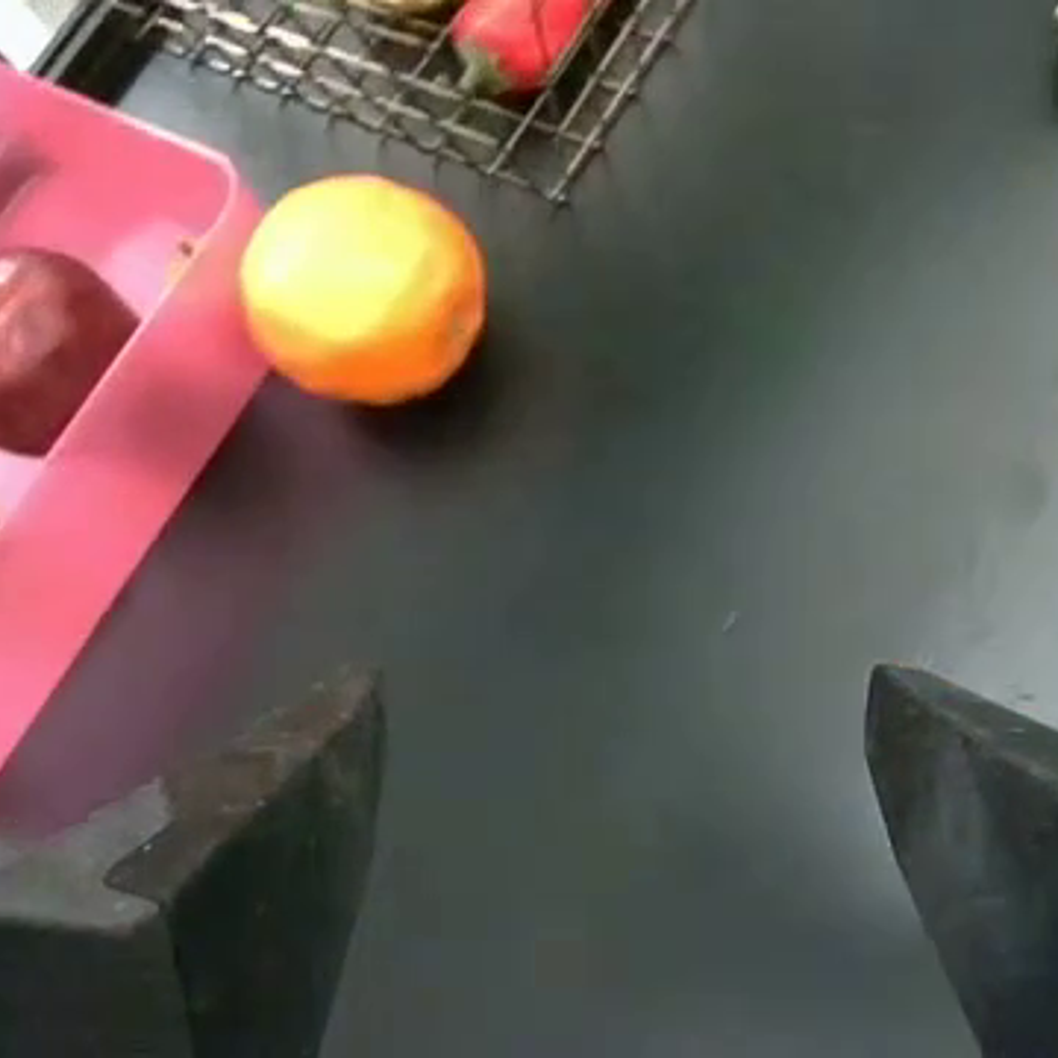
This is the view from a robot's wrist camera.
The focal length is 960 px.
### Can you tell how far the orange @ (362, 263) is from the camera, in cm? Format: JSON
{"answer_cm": 27.9}

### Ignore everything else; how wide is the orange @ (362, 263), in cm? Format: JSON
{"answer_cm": 7.4}

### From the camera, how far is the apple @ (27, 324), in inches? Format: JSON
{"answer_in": 11.6}

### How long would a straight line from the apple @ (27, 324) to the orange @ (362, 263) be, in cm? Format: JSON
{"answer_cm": 10.9}

